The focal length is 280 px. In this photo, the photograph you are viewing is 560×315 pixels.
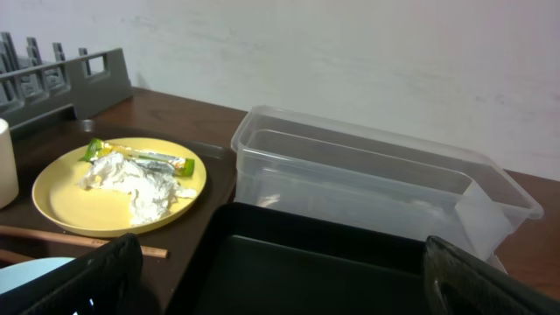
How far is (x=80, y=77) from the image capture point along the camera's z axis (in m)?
0.465

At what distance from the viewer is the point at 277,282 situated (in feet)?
0.904

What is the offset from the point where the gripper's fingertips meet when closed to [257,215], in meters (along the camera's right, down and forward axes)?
(-0.021, 0.029, 0.210)

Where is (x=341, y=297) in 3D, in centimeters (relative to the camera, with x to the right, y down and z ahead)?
(6.2, 13.6, 27.2)

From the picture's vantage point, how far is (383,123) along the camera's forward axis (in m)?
0.589

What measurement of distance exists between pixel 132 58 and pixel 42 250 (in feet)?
1.574

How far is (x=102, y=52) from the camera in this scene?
50.5 centimetres

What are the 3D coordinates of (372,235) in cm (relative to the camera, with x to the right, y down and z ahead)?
(10.0, 8.4, 29.8)

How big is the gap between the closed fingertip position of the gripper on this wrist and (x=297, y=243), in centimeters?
22.7

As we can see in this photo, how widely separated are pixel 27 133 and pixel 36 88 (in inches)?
2.55

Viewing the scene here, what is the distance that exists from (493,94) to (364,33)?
0.268 meters

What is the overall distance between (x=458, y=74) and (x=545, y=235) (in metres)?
0.295

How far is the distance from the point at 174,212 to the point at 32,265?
13.8 cm

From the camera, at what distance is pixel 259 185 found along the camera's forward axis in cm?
31.0

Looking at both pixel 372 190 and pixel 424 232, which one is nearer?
pixel 372 190

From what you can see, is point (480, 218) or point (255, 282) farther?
point (480, 218)

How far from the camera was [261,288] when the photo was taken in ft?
0.876

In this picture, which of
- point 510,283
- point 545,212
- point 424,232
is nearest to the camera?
point 510,283

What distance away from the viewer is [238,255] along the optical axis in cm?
29.6

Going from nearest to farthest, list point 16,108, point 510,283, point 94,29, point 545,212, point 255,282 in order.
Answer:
point 510,283, point 255,282, point 16,108, point 545,212, point 94,29

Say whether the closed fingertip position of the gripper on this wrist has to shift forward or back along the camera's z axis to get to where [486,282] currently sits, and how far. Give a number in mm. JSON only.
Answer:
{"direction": "back", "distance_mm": 29}

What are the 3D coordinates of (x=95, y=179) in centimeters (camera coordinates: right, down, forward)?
(-22.3, 2.9, 34.6)

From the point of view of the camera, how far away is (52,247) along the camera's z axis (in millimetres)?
266

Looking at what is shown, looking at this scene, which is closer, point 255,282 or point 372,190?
point 255,282

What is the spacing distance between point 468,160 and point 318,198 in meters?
0.226

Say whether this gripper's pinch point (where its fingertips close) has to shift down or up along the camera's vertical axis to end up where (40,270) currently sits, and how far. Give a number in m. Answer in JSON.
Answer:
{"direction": "down", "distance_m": 0.047}

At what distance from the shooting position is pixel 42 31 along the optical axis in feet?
2.063
